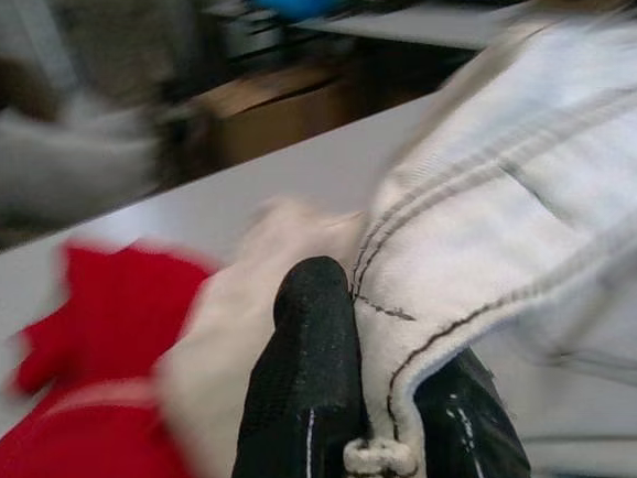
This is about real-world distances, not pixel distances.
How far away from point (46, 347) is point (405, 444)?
29.8 cm

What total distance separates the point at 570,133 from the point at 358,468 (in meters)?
0.08

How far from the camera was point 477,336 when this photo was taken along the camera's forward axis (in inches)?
2.37

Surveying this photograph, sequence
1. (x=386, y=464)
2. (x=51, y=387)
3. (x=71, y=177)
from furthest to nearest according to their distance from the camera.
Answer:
1. (x=71, y=177)
2. (x=51, y=387)
3. (x=386, y=464)

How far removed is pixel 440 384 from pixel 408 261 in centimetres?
2.0

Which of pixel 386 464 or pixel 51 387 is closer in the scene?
pixel 386 464

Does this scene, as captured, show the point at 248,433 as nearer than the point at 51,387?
Yes

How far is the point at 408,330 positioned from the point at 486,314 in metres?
0.01

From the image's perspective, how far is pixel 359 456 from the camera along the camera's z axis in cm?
5.5

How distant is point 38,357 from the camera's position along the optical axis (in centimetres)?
28.2

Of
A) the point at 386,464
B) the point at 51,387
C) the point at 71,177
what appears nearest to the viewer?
the point at 386,464

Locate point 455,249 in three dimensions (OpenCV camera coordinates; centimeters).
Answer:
(2.1, 0.2, 7.0)

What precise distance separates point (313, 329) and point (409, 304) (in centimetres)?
1.4

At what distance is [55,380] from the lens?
0.914 feet

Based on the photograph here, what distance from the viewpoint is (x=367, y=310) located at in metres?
0.07

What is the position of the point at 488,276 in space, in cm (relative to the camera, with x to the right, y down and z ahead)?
(2.5, 0.6, 6.6)

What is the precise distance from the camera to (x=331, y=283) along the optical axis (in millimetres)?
72

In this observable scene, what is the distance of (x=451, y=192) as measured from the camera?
0.266 feet

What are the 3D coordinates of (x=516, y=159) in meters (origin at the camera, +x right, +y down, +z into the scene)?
(0.039, -0.016, 0.088)

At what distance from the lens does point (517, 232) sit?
2.85 inches

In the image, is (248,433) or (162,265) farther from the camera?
(162,265)

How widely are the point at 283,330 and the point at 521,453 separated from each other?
0.04 m

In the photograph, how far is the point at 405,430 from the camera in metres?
0.06
